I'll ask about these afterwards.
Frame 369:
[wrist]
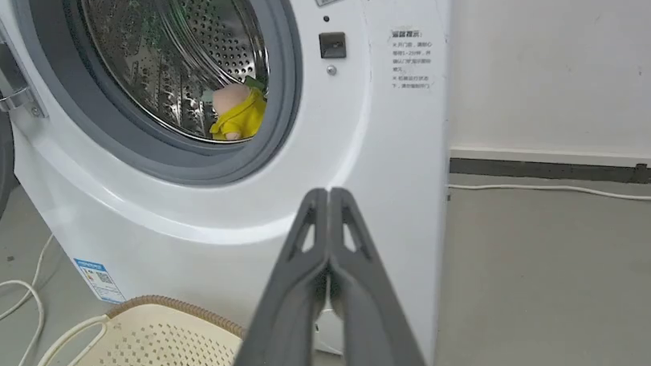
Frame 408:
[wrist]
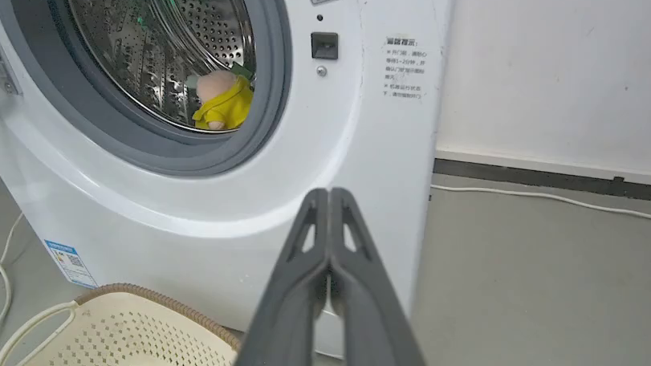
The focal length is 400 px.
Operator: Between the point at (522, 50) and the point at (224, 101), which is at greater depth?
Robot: point at (522, 50)
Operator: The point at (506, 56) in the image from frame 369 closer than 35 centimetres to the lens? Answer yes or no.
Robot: No
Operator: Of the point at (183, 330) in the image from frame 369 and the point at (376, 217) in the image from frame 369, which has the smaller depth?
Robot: point at (376, 217) in the image from frame 369
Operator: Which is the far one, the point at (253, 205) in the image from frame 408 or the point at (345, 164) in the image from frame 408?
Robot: point at (253, 205) in the image from frame 408
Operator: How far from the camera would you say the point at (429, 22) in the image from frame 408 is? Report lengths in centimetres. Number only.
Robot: 27.2
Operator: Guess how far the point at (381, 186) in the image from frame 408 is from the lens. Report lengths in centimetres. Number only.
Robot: 36.7
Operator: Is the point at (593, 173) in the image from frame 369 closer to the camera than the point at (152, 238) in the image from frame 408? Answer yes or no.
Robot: No
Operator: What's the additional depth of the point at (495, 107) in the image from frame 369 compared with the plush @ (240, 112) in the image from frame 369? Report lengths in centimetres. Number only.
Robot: 24.2
